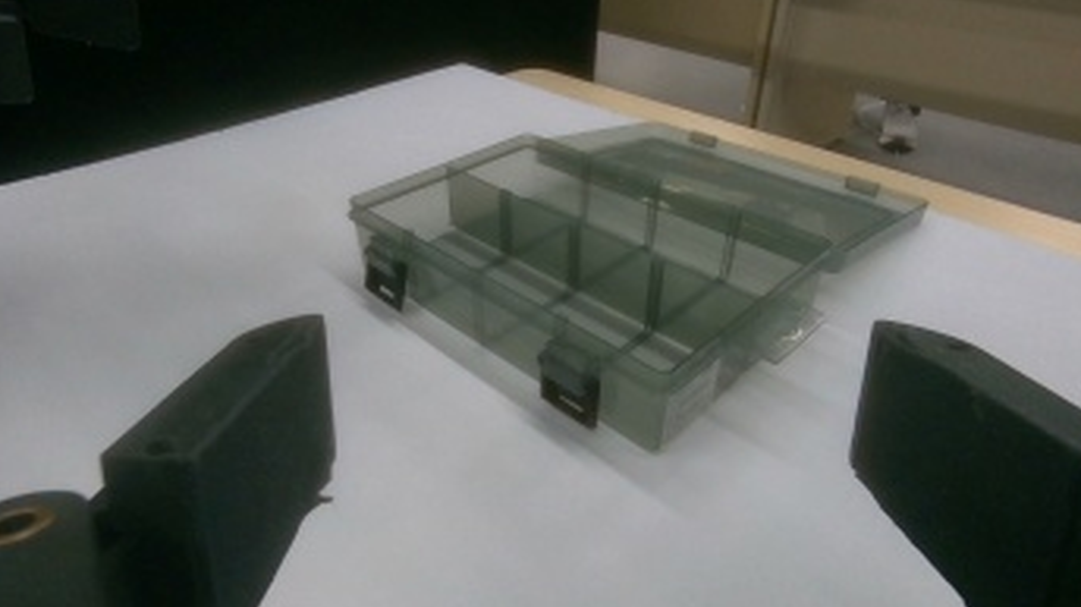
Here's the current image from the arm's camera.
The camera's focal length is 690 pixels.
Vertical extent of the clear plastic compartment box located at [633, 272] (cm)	4
